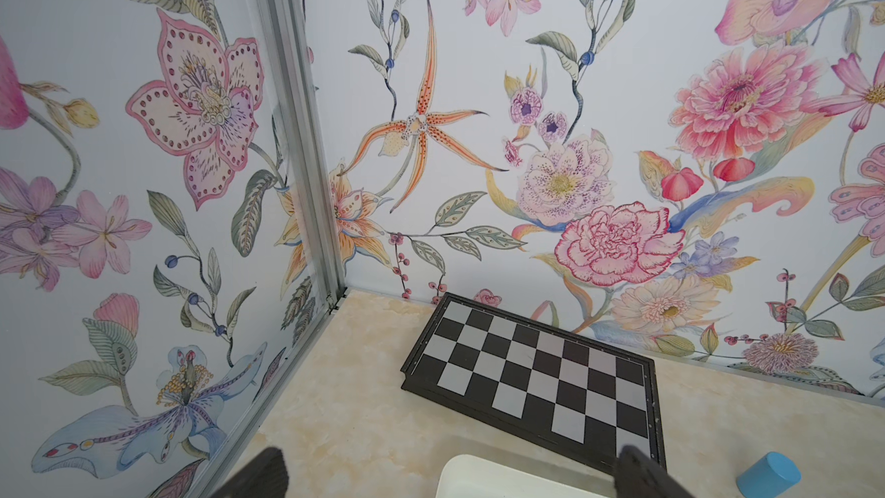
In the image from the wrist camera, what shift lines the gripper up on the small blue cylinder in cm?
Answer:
Approximately 33.4 cm to the right and 24.0 cm down.
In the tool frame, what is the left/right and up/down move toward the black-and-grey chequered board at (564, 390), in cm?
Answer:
The alignment correction needed for the black-and-grey chequered board at (564, 390) in gripper coordinates is 14.2 cm to the right and 22.3 cm down.
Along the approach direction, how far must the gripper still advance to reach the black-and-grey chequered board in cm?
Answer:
Roughly 25.5 cm ahead of the tips.
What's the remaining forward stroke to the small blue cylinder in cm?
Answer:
16.1 cm ahead.
